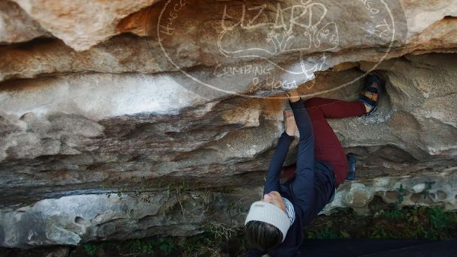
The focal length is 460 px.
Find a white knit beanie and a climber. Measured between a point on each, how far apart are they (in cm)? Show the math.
White knit beanie: at (269, 216), depth ≈ 214.6 cm
Climber: at (304, 174), depth ≈ 238.8 cm
Gap in the image plane ≈ 23.9 cm
Depth gap = 238.8 - 214.6 = 24.2 cm
Total distance = sqrt(gap in the image plane^2 + depth gap^2) = sqrt(23.9^2 + 24.2^2) = 34.0 cm
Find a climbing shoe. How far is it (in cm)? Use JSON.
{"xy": [372, 91], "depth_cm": 254.1}
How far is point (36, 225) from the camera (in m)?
3.25
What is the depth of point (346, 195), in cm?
339.7
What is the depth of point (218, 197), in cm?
328.5
